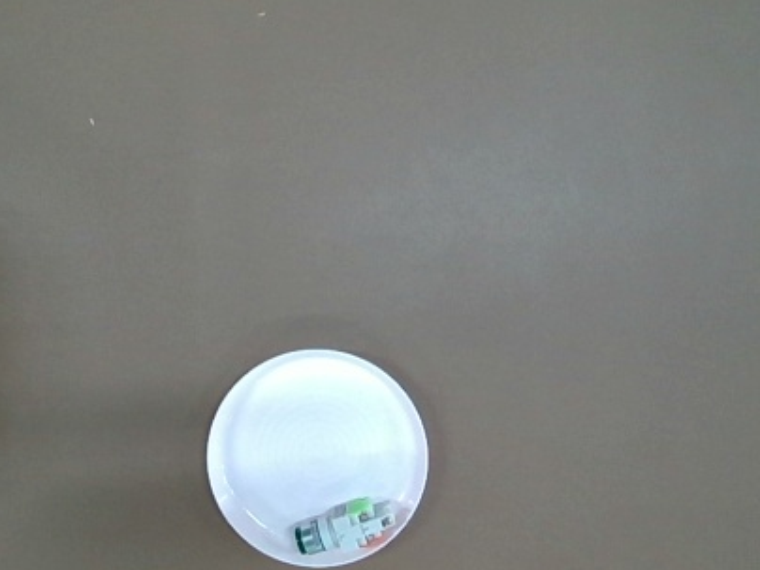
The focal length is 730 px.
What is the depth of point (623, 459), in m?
0.621
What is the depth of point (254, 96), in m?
0.604
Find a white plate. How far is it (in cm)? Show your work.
Location: (318, 431)
Endpoints: (207, 459), (427, 459)
Apparent span = 427 - 207 = 220 px
Physical span ≈ 18.5 cm
Depth = focal length · physical span / apparent span = 730 · 18.5 / 220 = 61.4 cm
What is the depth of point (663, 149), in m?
0.604
